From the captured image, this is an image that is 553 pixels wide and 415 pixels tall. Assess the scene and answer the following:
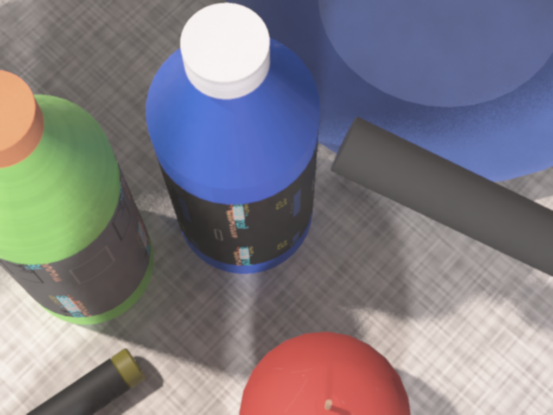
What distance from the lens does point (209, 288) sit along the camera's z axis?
1.566 ft

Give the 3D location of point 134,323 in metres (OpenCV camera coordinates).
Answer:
(-0.068, 0.056, 0.472)

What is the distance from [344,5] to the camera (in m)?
0.53

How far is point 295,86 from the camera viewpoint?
1.198 ft

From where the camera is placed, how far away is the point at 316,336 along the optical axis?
41.7 cm

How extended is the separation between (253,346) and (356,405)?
3.47 inches

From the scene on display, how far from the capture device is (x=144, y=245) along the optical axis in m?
0.45

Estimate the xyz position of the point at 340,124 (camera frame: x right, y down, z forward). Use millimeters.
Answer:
(32, -41, 488)

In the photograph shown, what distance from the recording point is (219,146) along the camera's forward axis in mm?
357

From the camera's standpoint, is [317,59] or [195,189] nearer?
[195,189]

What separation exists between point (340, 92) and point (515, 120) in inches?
3.51

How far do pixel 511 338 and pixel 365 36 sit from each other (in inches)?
6.81

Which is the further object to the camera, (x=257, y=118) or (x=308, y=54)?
(x=308, y=54)

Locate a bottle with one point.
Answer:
[236,140]

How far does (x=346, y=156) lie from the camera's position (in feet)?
1.14

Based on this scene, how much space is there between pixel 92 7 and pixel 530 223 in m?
0.29

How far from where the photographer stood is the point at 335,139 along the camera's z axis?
481 millimetres

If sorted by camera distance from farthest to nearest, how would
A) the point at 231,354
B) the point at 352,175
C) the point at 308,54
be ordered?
1. the point at 308,54
2. the point at 231,354
3. the point at 352,175
